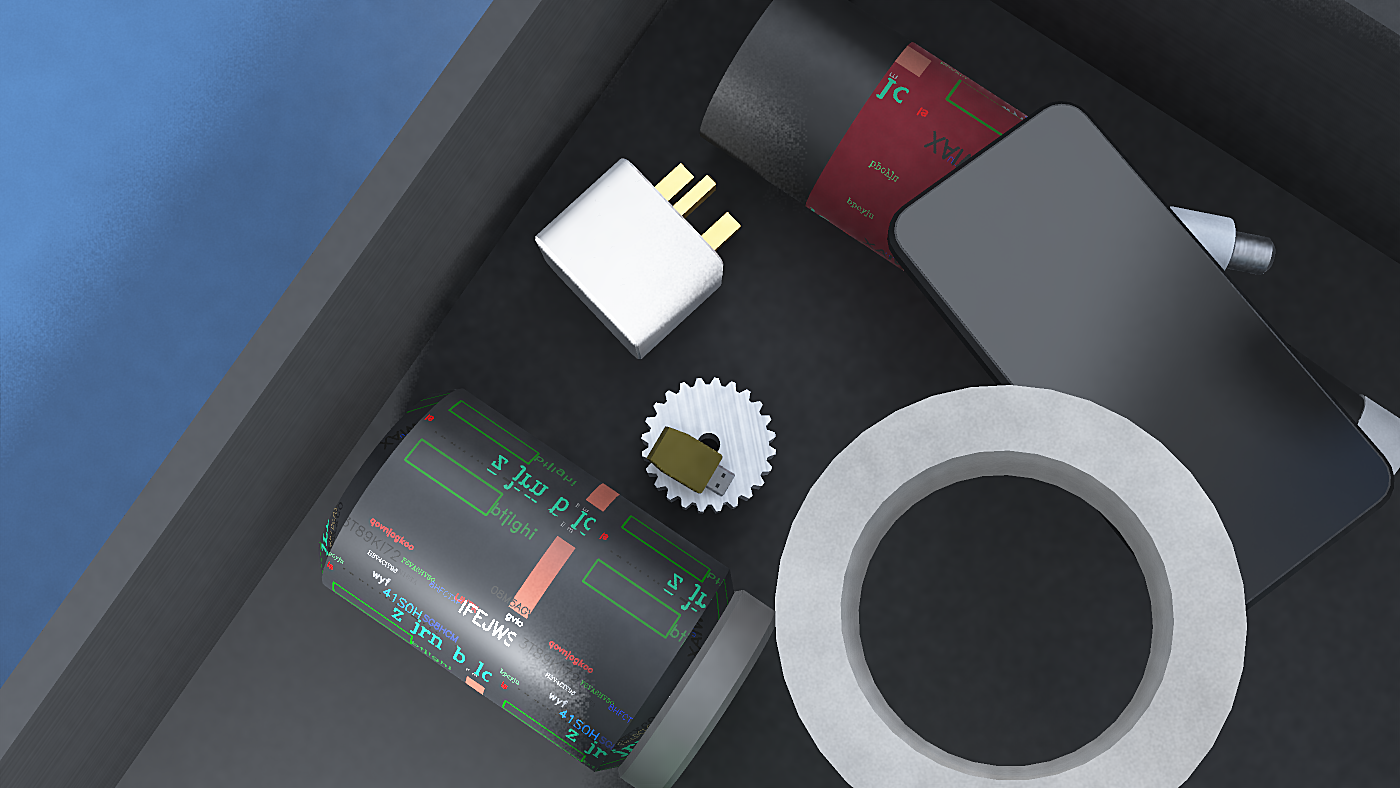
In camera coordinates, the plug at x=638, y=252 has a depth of 0.451 m.
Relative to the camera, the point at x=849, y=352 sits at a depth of 0.492 m.
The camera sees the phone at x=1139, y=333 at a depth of 0.406 m.
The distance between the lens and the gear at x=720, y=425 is 0.468 m.
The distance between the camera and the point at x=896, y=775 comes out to 0.347 m.
